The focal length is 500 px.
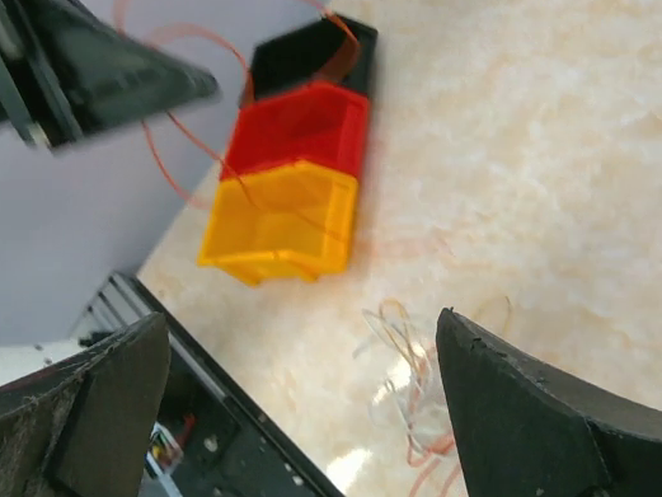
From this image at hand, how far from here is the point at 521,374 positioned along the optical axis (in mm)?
97

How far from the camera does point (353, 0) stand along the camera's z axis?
0.802m

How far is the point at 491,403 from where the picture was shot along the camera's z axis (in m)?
0.105

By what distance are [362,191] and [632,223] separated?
0.954 ft

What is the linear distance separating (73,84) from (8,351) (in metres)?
0.316

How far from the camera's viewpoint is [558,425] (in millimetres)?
78

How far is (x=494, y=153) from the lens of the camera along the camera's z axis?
0.542m

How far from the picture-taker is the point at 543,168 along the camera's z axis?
0.506m

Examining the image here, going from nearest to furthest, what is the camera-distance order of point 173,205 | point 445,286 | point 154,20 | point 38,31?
1. point 38,31
2. point 445,286
3. point 154,20
4. point 173,205

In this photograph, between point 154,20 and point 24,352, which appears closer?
point 24,352

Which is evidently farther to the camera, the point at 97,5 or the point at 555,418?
the point at 97,5

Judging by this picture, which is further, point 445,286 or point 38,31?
point 445,286

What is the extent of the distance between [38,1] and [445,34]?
0.533 metres

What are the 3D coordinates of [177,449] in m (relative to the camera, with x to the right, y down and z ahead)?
(-0.184, 0.241, 0.586)

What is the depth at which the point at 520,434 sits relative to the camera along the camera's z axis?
3.60 inches

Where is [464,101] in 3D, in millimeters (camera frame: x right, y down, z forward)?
(157, -174, 594)

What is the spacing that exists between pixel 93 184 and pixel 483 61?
579 millimetres

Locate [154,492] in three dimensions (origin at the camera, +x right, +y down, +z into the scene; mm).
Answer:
(-211, 291, 580)

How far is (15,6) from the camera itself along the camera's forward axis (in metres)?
0.238

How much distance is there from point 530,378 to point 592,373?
0.365 metres

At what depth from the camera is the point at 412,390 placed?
1.565 ft

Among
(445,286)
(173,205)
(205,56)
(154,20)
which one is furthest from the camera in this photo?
(173,205)

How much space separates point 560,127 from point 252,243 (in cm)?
38.7
